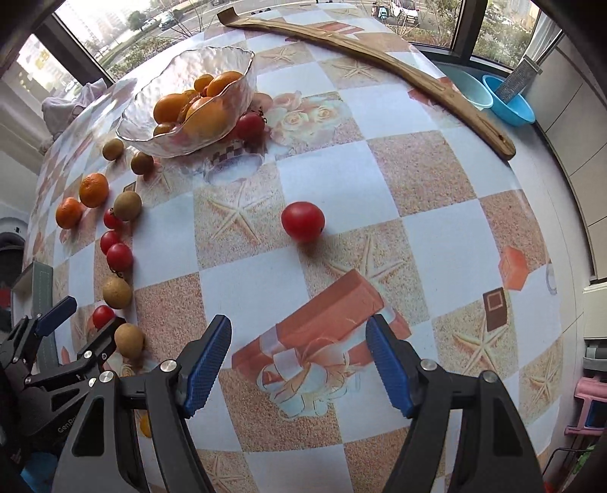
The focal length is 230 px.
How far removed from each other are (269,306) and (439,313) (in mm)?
100

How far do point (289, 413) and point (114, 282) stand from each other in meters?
0.149

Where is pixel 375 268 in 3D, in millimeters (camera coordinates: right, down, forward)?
(44, 5, 127)

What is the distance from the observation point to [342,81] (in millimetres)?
164

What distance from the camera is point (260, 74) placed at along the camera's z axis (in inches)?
7.21

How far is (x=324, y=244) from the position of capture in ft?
0.443

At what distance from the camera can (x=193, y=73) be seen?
162 mm

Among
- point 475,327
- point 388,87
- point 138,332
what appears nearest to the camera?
point 475,327

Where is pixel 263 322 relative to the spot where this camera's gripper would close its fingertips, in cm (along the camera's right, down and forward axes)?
(-2.1, 0.0, 0.1)

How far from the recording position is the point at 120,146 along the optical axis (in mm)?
182

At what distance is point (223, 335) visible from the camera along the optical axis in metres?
0.102

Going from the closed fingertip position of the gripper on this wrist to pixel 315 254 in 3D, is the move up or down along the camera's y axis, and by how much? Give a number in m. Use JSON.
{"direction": "up", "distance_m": 0.039}

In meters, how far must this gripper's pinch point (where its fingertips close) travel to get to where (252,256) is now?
0.049

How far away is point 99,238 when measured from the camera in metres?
0.169

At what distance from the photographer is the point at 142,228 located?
0.525 feet

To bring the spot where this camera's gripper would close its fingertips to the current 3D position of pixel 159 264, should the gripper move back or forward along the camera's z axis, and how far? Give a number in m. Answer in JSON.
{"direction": "forward", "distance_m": 0.020}

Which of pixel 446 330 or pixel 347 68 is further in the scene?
pixel 347 68

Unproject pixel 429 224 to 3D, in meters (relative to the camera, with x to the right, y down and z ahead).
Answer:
(0.081, -0.021, 0.127)

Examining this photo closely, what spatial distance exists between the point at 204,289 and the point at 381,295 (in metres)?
0.108

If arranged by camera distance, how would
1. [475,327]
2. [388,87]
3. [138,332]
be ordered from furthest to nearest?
[388,87] > [138,332] > [475,327]

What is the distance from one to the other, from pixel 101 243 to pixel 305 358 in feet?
0.603

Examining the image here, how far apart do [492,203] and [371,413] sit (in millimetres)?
162

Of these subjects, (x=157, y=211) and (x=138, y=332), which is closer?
(x=138, y=332)

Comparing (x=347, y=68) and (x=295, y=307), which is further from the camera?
(x=347, y=68)

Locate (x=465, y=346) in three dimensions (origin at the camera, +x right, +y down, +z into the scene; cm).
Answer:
(10.2, 5.3, 10.7)

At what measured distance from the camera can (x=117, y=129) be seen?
125mm

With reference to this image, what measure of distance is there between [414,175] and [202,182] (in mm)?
152
